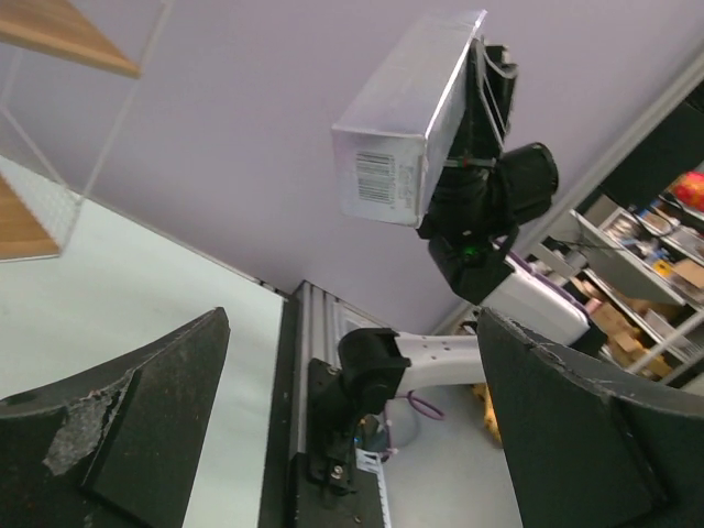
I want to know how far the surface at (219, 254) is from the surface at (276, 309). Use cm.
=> 16.5 cm.
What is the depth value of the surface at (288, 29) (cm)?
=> 61.2 cm.
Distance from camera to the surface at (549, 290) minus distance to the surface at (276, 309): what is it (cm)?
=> -20.8 cm.
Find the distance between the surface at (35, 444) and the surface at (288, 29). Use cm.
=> 66.4 cm.
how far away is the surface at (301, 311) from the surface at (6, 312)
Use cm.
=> 41.7 cm.
